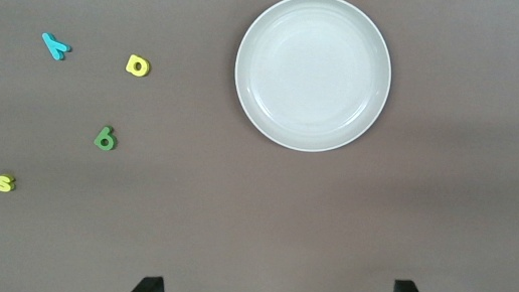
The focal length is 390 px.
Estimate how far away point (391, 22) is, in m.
0.500
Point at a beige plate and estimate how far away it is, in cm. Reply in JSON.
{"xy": [313, 73], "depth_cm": 51.4}
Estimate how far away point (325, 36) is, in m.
0.500
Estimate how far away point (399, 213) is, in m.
0.581
